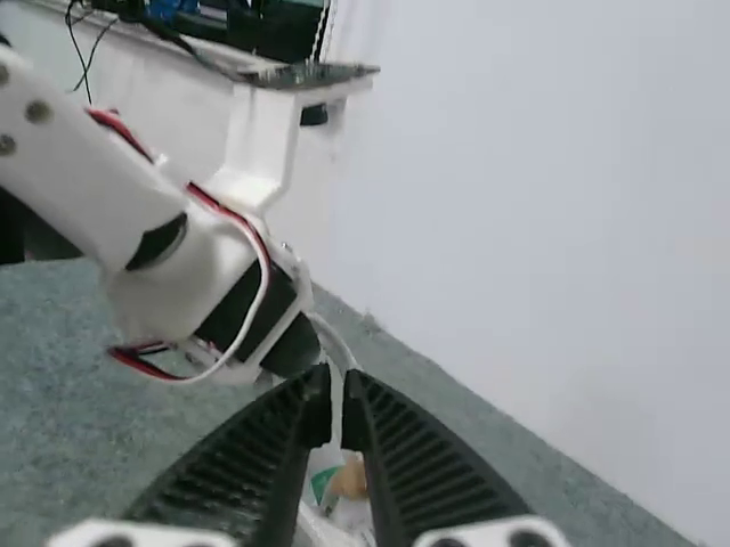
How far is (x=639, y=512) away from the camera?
438mm

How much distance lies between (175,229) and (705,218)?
406 millimetres

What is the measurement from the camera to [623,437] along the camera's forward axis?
0.46m

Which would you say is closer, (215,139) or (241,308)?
(241,308)

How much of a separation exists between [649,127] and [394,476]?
1.446ft

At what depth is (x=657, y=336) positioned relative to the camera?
0.44 metres

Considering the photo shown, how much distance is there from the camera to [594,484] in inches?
17.87

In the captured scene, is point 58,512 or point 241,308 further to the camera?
point 58,512

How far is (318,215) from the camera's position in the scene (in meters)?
0.73

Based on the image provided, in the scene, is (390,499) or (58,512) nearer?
(390,499)

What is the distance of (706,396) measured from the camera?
1.376 feet

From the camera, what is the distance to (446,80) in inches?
22.17

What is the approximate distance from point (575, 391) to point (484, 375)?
0.10 meters

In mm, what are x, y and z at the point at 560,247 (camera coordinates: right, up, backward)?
(180, 25, -501)

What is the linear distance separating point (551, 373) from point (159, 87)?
856 mm

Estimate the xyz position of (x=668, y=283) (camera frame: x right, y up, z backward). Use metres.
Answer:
(0.244, -0.008, -0.429)

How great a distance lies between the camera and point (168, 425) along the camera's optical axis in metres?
0.43

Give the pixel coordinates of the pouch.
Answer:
(331, 484)
